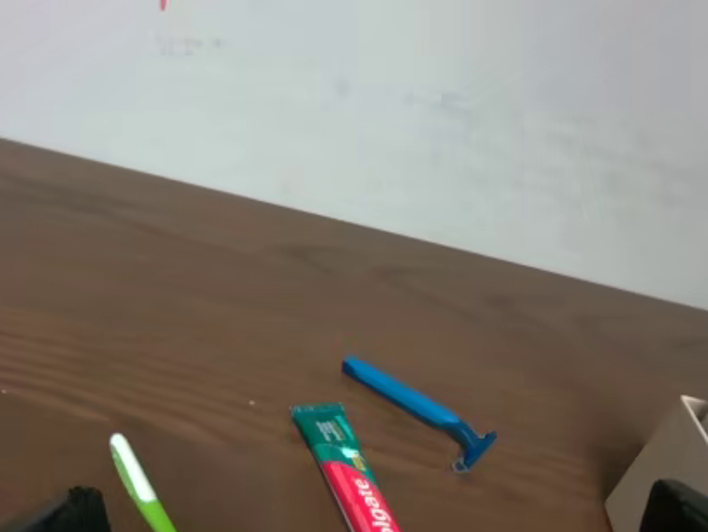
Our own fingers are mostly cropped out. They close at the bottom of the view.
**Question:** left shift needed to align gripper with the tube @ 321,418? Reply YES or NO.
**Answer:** YES

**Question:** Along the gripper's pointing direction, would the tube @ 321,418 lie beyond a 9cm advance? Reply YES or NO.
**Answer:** YES

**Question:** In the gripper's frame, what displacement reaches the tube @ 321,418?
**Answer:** 2.5cm left, 13.1cm down and 20.2cm forward

